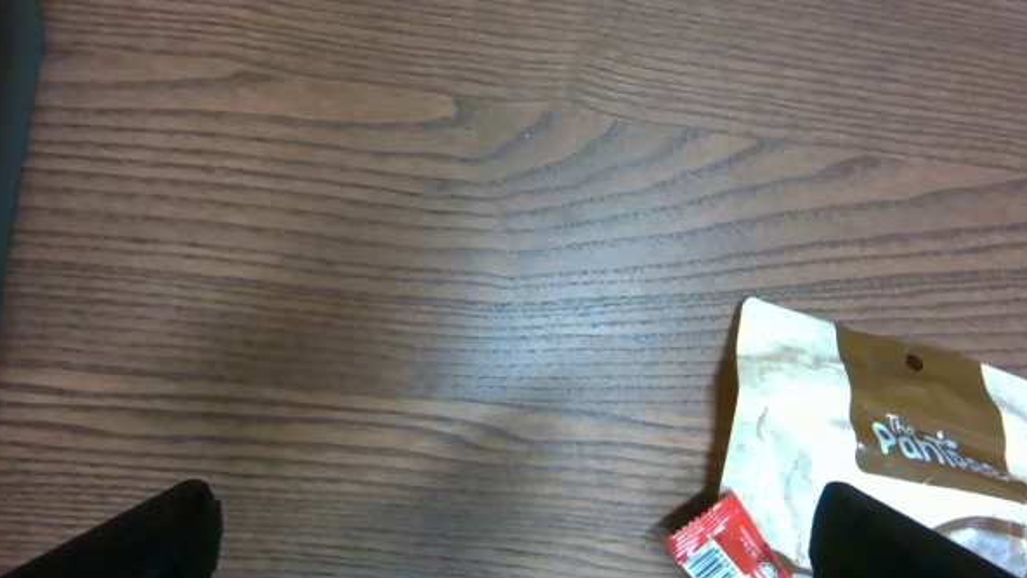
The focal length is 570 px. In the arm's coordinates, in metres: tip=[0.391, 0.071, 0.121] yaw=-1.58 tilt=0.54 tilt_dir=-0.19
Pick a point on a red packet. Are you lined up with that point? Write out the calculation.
Red packet: pixel (720, 549)
Spot straight below the gripper: (471, 424)
Gap right in the picture ≈ 0.094 m
Gap up in the picture ≈ -0.045 m
Picture right, in the arm's axes = (cos(yaw), sin(yaw)) = (cos(-1.58), sin(-1.58)) = (-0.009, -1.000)
Picture up, in the arm's axes = (-sin(yaw), cos(yaw)) = (1.000, -0.009)
Move = gap right × picture right + gap up × picture up = 0.094 × (-0.009, -1.000) + (-0.045) × (1.000, -0.009) = (-0.046, -0.094) m
New position = tip + move = (0.391, 0.071) + (-0.046, -0.094) = (0.345, -0.023) m
Distance to move = √((-0.046)² + (-0.094)²) = 0.105 m
Lined up (within 0.02 m)? 0.105 ≥ 0.02, so no
